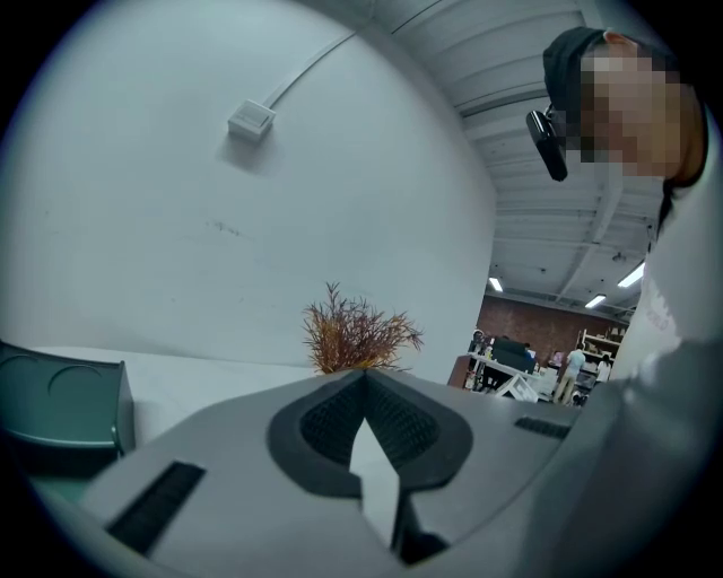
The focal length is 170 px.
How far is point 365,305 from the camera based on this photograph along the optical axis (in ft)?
1.947

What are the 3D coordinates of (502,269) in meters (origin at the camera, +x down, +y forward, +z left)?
(-0.459, 3.639, -3.514)

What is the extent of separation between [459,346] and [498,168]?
73.30 inches

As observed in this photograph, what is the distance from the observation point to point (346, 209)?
49.0 centimetres

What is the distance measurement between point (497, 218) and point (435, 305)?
2.313 m

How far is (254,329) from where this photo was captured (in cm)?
38.7

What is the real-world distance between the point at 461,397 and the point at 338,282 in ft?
1.534

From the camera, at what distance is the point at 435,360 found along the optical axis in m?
1.032

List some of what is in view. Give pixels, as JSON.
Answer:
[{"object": "box", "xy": [62, 395]}]

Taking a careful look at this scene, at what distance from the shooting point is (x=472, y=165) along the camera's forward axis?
1.050 meters

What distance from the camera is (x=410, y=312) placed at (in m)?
0.765

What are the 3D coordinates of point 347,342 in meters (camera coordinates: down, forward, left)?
(0.101, 0.301, 0.030)

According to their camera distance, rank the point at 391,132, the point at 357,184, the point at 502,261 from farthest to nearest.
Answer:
the point at 502,261
the point at 391,132
the point at 357,184

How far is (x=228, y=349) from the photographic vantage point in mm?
349

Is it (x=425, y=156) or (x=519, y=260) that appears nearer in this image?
(x=425, y=156)

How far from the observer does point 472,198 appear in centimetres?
107.5

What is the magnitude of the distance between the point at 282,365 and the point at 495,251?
403.7 centimetres

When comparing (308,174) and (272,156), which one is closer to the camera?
(272,156)
